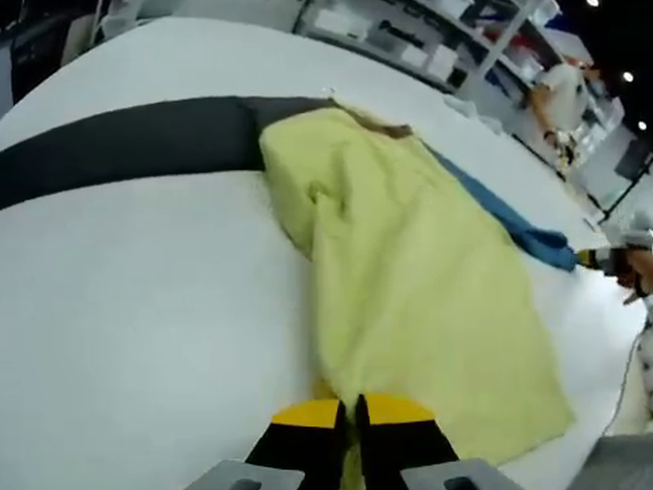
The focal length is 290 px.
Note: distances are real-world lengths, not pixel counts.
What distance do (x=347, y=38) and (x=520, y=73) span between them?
1.722 metres

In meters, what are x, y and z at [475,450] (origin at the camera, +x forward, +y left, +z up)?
(0.116, -0.083, -0.117)

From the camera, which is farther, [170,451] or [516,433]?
[516,433]

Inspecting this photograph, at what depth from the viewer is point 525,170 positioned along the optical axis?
74.8 centimetres

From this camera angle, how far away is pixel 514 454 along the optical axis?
0.407ft

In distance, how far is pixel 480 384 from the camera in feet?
0.492

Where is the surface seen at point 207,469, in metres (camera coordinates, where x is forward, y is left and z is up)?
(0.085, 0.053, -0.091)

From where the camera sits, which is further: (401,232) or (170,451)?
(401,232)

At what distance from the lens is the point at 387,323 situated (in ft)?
0.499

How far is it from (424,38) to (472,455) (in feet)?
10.230

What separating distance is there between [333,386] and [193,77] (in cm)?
39.1

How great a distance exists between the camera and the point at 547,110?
114.6 cm

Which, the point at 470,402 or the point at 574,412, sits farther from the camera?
the point at 574,412

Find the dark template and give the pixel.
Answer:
[107,143]

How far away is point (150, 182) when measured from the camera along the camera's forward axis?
0.173 metres

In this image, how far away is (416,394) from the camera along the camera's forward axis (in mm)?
129

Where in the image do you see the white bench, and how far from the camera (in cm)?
(118, 304), 11.6 cm

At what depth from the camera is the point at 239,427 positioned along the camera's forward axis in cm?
10.3

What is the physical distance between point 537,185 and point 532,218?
37.8 centimetres
